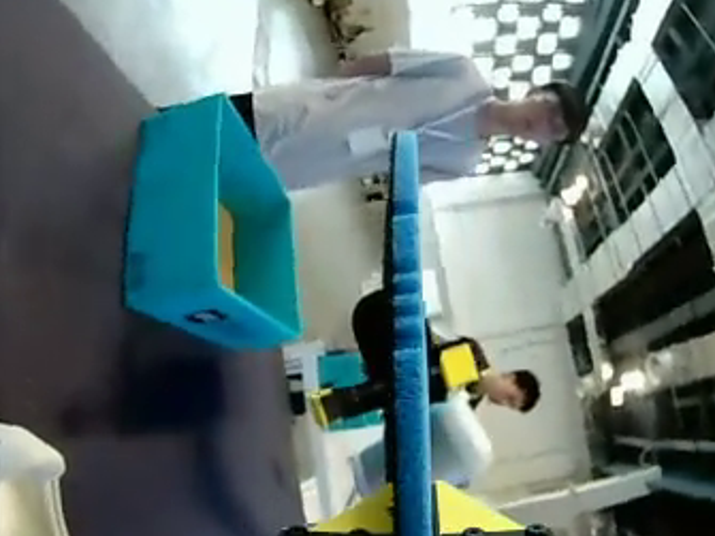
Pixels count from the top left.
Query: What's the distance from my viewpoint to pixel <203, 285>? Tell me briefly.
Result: Relative to the camera, pixel <203, 285> sits at a depth of 19.8 inches.
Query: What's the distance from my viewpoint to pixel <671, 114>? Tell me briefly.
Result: Relative to the camera, pixel <671, 114> sits at a depth of 156.2 inches.
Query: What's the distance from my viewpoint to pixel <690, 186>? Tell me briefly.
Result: Relative to the camera, pixel <690, 186> sits at a depth of 153.9 inches.
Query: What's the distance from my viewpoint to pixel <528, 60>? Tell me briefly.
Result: Relative to the camera, pixel <528, 60> sits at a depth of 255.5 inches.
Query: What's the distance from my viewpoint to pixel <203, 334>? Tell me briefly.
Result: Relative to the camera, pixel <203, 334> sits at a depth of 27.1 inches.
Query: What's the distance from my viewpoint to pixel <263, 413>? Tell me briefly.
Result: Relative to the camera, pixel <263, 413> sits at a depth of 36.3 inches.
